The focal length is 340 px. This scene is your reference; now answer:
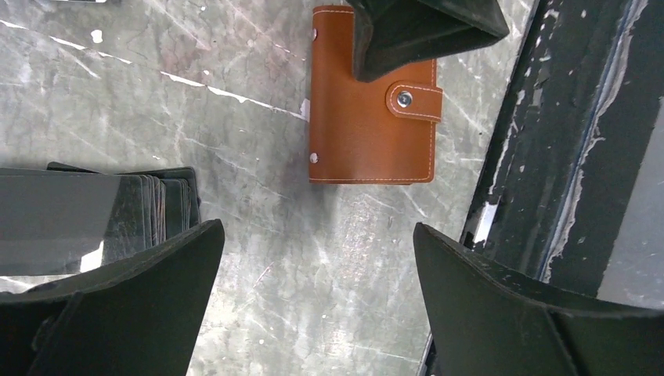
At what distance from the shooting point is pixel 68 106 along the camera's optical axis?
190 mm

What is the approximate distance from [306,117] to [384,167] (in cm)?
5.8

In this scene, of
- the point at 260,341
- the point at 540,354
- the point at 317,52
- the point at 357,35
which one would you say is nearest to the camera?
the point at 540,354

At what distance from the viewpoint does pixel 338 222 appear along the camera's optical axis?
226 mm

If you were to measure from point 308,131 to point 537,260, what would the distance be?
0.643 ft

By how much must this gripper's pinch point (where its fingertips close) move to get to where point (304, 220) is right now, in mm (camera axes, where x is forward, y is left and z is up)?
(72, 11, -2)

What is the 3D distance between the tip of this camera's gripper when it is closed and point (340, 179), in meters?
0.063

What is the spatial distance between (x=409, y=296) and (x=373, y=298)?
0.027 m

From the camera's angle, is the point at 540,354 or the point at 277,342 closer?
the point at 540,354

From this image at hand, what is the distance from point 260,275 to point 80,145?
0.428 feet

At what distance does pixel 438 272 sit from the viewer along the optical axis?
0.116m

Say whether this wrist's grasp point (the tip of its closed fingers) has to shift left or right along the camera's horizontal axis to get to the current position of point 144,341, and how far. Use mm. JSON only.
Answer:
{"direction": "left", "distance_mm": 43}

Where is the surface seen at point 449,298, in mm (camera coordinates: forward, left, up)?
(104, -37, -33)

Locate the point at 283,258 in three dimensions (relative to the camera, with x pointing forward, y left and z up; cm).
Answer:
(22.1, 3.1, -4.4)

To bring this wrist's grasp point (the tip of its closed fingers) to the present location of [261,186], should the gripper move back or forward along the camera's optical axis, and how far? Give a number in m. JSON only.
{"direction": "forward", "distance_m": 0.065}

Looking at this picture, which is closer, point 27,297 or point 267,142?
point 27,297

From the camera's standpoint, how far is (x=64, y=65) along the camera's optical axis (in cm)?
18.7

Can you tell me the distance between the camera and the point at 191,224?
8.03 inches

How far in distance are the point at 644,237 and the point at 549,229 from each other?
0.089 meters

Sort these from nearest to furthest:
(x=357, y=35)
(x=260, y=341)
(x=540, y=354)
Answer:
1. (x=540, y=354)
2. (x=357, y=35)
3. (x=260, y=341)

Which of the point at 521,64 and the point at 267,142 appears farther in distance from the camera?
the point at 521,64

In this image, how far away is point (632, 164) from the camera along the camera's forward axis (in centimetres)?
25.6

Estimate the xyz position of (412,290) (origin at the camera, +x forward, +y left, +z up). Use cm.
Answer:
(24.1, -5.8, -7.1)

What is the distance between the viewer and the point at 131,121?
0.196m

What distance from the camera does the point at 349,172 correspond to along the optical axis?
0.677 feet

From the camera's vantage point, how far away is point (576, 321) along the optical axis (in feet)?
0.169

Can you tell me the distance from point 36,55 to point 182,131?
8.5 centimetres
